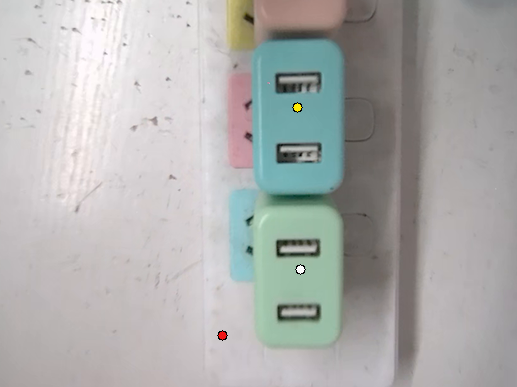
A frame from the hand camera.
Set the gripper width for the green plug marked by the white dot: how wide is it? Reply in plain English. The green plug marked by the white dot measures 2.6 centimetres across.
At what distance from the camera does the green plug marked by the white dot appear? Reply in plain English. Relative to the camera, the green plug marked by the white dot sits at a depth of 12.2 centimetres.
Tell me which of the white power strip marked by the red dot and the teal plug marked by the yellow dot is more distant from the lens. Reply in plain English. Of the white power strip marked by the red dot and the teal plug marked by the yellow dot, the one sitting further away is the white power strip.
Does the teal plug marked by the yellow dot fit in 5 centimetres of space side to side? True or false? true
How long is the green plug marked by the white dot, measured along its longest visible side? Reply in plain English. In the real world, the longest dimension of the green plug marked by the white dot is about 4.1 centimetres.
